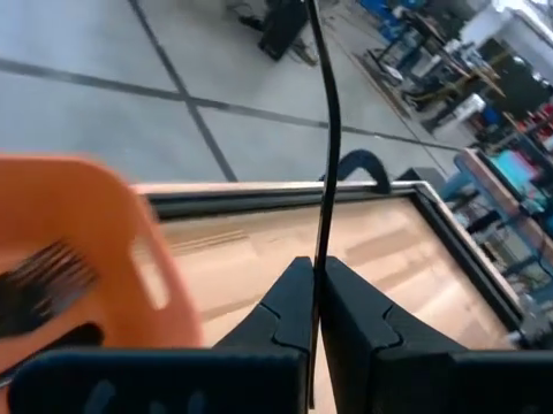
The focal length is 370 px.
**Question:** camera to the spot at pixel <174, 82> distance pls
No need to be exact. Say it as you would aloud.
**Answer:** two hundred fifteen centimetres

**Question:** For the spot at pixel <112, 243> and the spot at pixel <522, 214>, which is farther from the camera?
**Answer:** the spot at pixel <522, 214>

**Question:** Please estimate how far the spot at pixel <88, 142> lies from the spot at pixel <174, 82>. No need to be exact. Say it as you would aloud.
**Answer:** eighty-two centimetres

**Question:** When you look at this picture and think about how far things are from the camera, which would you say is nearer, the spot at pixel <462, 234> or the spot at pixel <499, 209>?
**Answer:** the spot at pixel <462, 234>

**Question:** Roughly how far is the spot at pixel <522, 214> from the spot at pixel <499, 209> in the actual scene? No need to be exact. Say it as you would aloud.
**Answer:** nine centimetres

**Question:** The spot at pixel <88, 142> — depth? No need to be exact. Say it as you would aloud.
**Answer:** one hundred fifty centimetres

